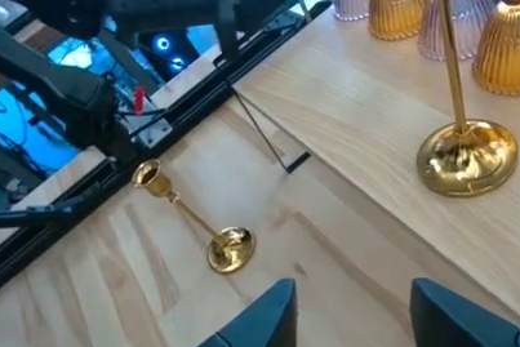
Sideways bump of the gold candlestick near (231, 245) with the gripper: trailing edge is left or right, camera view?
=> right
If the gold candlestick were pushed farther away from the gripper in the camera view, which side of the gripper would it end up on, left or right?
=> left
